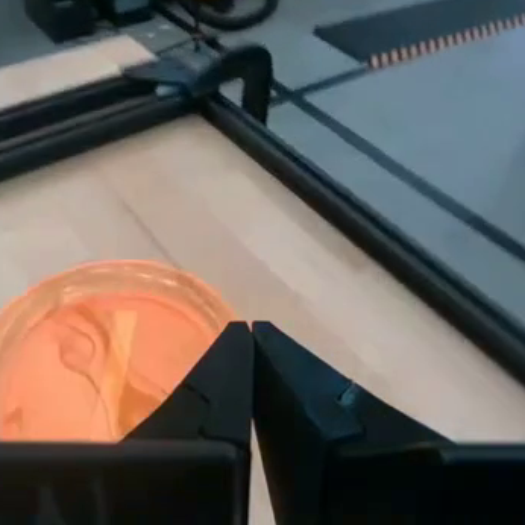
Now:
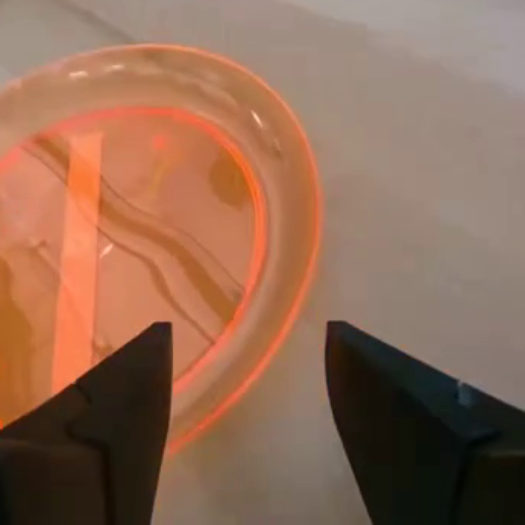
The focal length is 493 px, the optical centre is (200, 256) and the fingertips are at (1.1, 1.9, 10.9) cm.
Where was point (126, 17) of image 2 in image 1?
[164, 234]
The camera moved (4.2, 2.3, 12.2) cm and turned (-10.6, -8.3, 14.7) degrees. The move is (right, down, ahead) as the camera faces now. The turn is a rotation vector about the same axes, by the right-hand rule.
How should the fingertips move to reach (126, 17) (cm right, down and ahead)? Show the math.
Same point in image 1: (164, 234)
Lens distortion: small
With the camera's turn undone = (164, 234) rotated by (10.6, 8.3, -14.7) degrees = (219, 143)
Disparity in y = 143 - 17 = 126 px
Pixels from centre = 143 - 256 = -113 px
Depth = (focal length * move down - pixels from centre * move ahead) / disparity = (493 * 2.3 - (-113) * 12.2) / 126 = (1133.9 - (-1378.6)) / 126 = 2512.5 / 126 = 19.9 cm
Right of the camera = (x - centre x) * depth / focal length = (126 - 200) * 19.9 / 493 = -3.0 cm
Down from the camera = (y - centre y) * depth / focal length = (17 - 256) * 19.9 / 493 = -9.6 cm
Offset = (right, down, depth) - fingertips = (-3.0, -9.6, 19.9) - (1.1, 1.9, 10.9) = (-4.1, -11.5, 9.0) cm
Between the fingers? no
